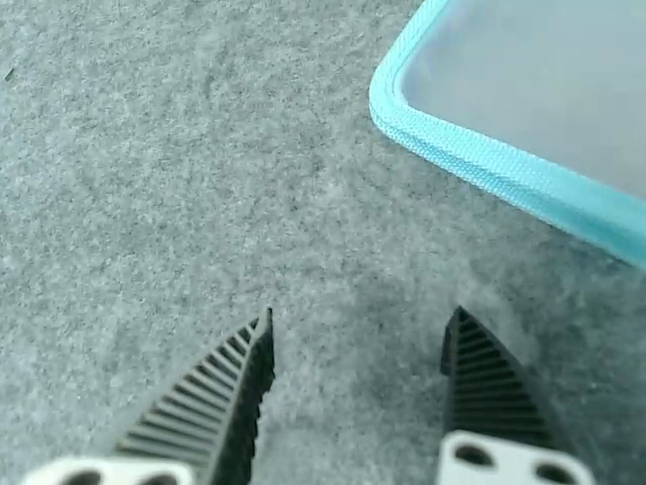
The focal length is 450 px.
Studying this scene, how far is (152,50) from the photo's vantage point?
0.251 m

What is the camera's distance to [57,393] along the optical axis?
0.191m

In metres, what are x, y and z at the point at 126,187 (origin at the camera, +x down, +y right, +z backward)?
(-0.027, -0.094, -0.220)

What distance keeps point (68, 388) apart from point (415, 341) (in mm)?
144

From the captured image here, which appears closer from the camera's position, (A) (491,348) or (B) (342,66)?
(A) (491,348)

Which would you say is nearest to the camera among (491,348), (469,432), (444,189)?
(469,432)

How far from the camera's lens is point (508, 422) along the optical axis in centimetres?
8.7

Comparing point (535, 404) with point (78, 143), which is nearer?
point (535, 404)

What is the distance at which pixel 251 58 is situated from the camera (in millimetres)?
227

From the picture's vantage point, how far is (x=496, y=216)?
0.164 metres

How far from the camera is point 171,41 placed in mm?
249

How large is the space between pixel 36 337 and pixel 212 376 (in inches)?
5.85

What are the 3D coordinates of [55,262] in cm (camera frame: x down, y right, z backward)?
(0.9, -12.6, -21.7)

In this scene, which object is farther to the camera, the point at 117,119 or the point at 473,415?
the point at 117,119

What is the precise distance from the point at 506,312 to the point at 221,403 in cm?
10.2

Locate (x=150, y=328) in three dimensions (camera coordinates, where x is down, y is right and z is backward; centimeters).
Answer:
(3.5, -7.0, -18.9)

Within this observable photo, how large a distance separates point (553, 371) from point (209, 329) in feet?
0.403

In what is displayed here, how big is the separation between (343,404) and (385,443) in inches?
0.71

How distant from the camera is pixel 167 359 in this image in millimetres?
182

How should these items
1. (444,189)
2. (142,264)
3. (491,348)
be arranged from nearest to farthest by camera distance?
(491,348) < (444,189) < (142,264)

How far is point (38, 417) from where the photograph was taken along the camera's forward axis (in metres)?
0.189

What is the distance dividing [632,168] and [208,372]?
15.2 cm

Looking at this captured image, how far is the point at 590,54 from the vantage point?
0.176 metres
